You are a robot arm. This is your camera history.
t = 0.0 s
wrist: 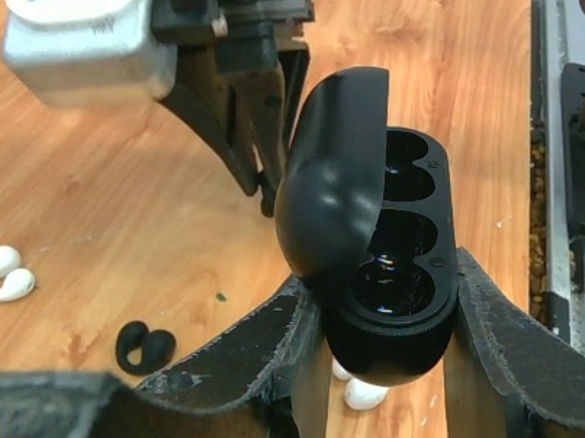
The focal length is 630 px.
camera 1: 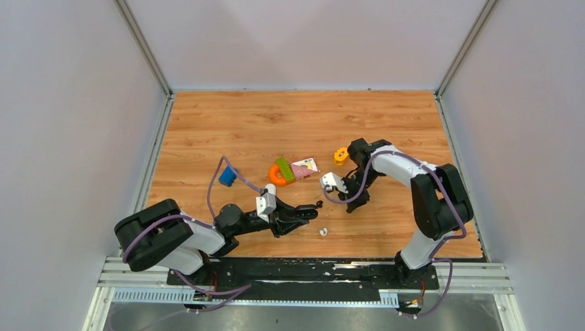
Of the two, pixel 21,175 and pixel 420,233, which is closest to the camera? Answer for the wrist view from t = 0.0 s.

That's pixel 420,233.

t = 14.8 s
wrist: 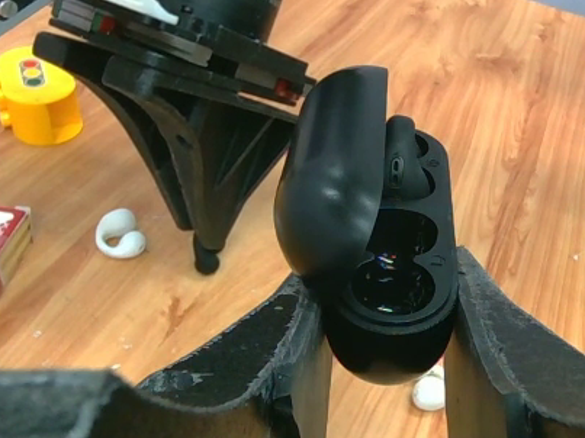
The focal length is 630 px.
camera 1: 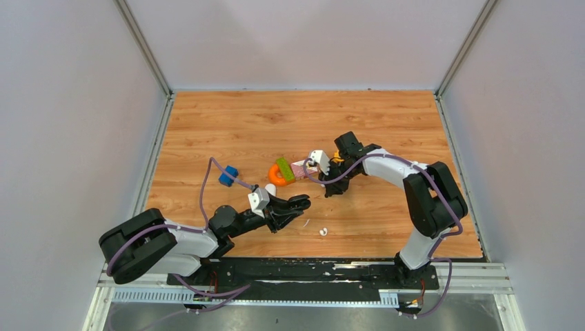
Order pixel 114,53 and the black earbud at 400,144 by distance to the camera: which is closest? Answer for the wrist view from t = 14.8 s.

The black earbud at 400,144 is nearer.

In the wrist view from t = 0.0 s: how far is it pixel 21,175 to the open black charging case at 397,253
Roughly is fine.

12 inches

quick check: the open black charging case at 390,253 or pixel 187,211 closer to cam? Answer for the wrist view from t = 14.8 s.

Going with the open black charging case at 390,253.

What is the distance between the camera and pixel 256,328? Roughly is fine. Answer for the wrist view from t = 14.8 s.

Pixel 256,328 sits about 4 inches away.

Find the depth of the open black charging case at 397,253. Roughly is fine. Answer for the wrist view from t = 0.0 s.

Roughly 5 inches from the viewpoint.

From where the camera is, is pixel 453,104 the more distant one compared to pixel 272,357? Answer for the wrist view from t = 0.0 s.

yes

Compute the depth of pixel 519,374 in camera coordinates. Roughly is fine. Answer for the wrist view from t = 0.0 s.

Around 3 inches.

